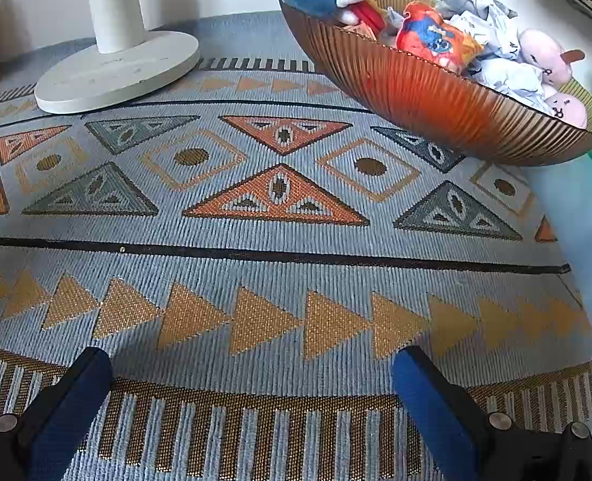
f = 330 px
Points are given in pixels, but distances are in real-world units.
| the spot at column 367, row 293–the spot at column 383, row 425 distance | 4.6 centimeters |
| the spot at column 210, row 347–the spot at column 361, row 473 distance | 5.9 centimeters |
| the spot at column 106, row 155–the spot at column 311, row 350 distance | 13.9 centimeters |
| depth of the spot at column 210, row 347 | 9.7 centimeters |
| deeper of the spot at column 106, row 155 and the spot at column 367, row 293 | The spot at column 106, row 155 |
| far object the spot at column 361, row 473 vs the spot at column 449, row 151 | The spot at column 449, row 151 |
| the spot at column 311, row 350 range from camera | 10.0 centimeters |
